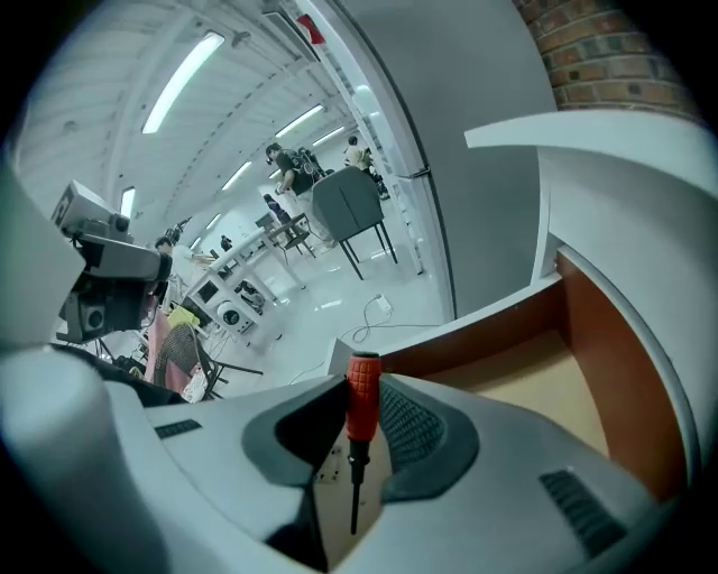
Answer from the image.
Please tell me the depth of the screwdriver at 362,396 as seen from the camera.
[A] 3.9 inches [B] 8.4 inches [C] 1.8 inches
A
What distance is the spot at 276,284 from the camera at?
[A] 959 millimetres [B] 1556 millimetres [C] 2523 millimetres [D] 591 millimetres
C
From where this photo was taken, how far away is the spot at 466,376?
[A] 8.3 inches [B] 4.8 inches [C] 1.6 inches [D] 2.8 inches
A
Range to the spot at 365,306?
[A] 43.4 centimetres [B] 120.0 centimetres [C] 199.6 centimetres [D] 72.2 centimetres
B
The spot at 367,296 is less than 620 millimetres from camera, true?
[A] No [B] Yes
A
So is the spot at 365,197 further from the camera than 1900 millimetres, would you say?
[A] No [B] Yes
A
